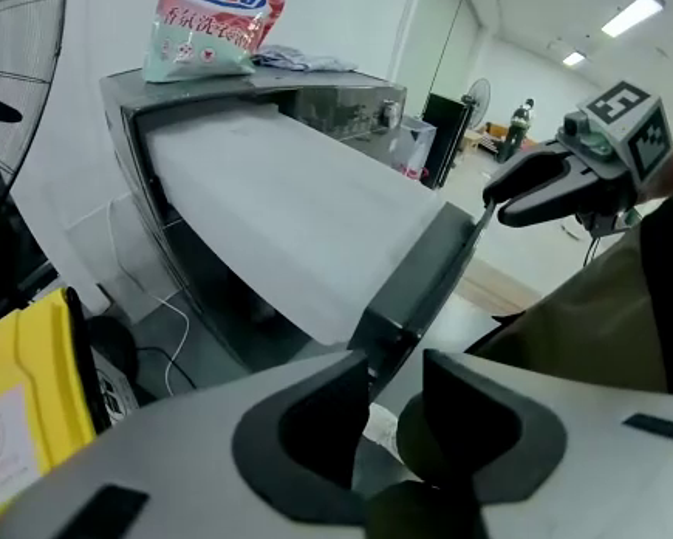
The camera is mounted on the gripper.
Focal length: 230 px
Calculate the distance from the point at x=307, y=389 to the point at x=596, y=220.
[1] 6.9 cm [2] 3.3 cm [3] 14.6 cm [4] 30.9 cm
[4] 30.9 cm
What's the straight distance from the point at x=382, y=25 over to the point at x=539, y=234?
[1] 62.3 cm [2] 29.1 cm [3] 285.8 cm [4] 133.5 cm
[3] 285.8 cm
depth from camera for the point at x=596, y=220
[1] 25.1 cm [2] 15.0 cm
[2] 15.0 cm
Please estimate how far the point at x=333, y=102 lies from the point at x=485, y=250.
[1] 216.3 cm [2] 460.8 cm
[1] 216.3 cm
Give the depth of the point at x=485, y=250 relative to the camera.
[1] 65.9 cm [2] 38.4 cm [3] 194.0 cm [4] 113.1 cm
[3] 194.0 cm
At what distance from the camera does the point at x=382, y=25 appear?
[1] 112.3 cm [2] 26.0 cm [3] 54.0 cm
[1] 112.3 cm
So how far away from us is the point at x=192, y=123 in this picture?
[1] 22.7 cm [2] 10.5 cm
[1] 22.7 cm
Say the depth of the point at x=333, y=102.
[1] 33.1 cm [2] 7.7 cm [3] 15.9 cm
[1] 33.1 cm
